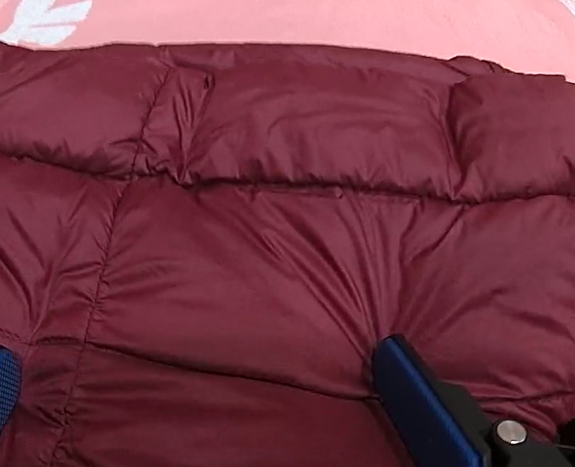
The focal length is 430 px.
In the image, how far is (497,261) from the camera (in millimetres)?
123

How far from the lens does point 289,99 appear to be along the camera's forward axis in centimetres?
14.9

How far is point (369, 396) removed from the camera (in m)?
0.105

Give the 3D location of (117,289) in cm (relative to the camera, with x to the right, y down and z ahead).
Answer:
(-4.5, 1.5, 10.9)

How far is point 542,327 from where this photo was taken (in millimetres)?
112

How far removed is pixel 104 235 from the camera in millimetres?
118

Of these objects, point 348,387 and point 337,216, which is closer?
point 348,387

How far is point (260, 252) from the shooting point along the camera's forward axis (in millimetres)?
121

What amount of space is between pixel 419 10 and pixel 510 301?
284 millimetres

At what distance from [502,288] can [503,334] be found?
1.4 centimetres

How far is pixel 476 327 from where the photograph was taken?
113 mm

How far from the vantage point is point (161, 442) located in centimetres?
8.8

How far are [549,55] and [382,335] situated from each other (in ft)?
1.033

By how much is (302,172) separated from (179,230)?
43 millimetres

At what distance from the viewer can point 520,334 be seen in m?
0.111

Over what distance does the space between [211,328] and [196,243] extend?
26 mm

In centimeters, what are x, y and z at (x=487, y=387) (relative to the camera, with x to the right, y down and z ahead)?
(5.7, 4.2, 10.6)

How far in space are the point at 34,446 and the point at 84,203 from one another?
0.242ft

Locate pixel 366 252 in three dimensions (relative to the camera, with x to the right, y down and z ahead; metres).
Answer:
(0.023, 0.006, 0.125)

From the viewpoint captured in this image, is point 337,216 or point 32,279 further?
point 337,216

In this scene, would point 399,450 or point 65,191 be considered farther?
point 65,191
